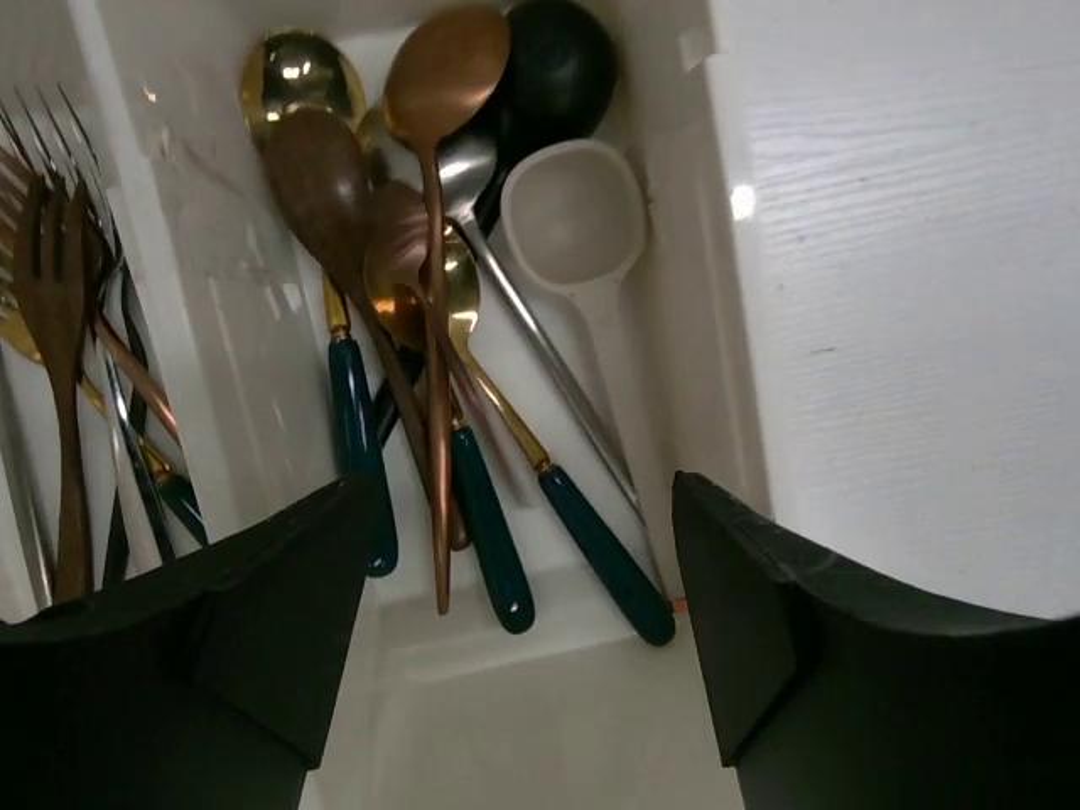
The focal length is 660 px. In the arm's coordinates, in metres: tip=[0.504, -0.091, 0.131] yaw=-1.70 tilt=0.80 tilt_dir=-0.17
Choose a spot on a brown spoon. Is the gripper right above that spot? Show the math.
Brown spoon: at (451, 59)
Spot straight below the gripper: (518, 436)
Gap right in the image ≈ -0.019 m
Gap up in the image ≈ 0.121 m
Image right, in the arm's axes = (cos(yaw), sin(yaw)) = (cos(-1.70), sin(-1.70)) = (-0.129, -0.992)
Image up, in the arm's axes = (-sin(yaw), cos(yaw)) = (0.992, -0.129)
Move = gap right × image right + gap up × image up = -0.019 × (-0.129, -0.992) + 0.121 × (0.992, -0.129) = (0.122, 0.003) m
New position = tip + move = (0.504, -0.091) + (0.122, 0.003) = (0.626, -0.088) m
Distance to move = √(0.122² + 0.003²) = 0.122 m
Lined up (within 0.02 m)? 0.122 ≥ 0.02, so no
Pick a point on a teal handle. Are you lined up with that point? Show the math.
Teal handle: at (631, 589)
Spot straight below the gripper: (518, 436)
Gap right in the image ≈ 0.043 m
Gap up in the image ≈ -0.060 m
Image right, in the arm's axes = (cos(yaw), sin(yaw)) = (cos(-1.70), sin(-1.70)) = (-0.129, -0.992)
Image up, in the arm's axes = (-sin(yaw), cos(yaw)) = (0.992, -0.129)
Move = gap right × image right + gap up × image up = 0.043 × (-0.129, -0.992) + (-0.060) × (0.992, -0.129) = (-0.065, -0.035) m
New position = tip + move = (0.504, -0.091) + (-0.065, -0.035) = (0.439, -0.126) m
Distance to move = √((-0.065)² + (-0.035)²) = 0.074 m
Lined up (within 0.02 m)? 0.074 ≥ 0.02, so no
